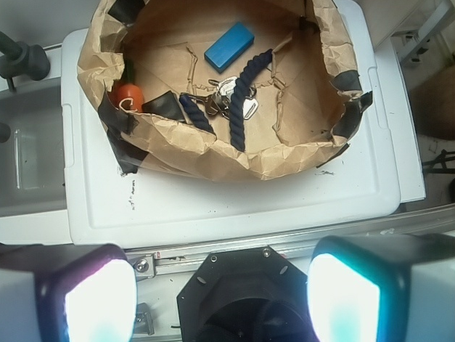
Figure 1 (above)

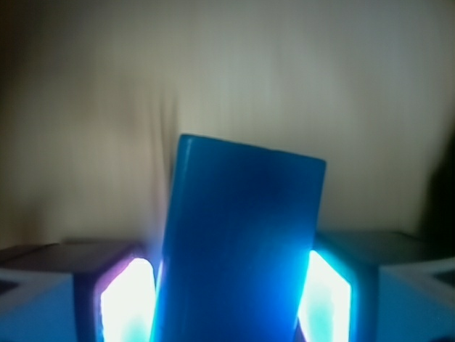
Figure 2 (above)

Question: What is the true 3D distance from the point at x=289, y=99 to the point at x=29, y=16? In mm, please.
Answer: Approximately 88 millimeters.

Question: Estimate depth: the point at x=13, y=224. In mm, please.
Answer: Approximately 72 millimeters.

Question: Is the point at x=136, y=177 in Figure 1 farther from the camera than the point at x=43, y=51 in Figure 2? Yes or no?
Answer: Yes.

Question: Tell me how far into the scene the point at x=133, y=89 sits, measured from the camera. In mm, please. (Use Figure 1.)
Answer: Approximately 280 millimeters.

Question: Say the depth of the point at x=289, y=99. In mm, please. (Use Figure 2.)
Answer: Approximately 68 millimeters.

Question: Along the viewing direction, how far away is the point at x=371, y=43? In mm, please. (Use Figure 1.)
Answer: Approximately 317 millimeters.

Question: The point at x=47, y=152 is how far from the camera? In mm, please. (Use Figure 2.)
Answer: Approximately 70 millimeters.

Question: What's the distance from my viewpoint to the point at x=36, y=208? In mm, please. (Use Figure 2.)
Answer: Approximately 72 millimeters.

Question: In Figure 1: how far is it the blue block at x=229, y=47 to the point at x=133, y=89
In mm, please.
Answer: Approximately 129 millimeters.

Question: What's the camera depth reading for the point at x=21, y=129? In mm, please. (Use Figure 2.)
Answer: Approximately 70 millimeters.

